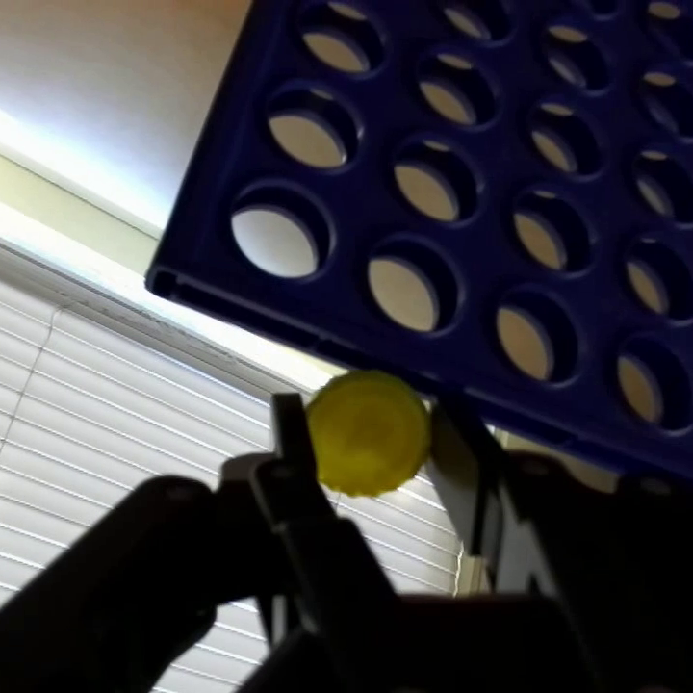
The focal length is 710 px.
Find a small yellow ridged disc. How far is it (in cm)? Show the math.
Position in the image: (366, 410)
Edge pixels: (358, 371), (382, 493)
Apparent size = √((382 − 358)² + (493 − 371)²) = 124 px
Actual size ≈ 2.7 cm
Distance from the camera = focal length × actual size / apparent size = 710 × 2.7 / 124 = 15.5 cm
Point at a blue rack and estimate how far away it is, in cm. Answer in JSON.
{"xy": [622, 99], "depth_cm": 20.1}
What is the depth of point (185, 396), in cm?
65.9
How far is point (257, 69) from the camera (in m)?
0.17
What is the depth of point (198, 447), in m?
0.66
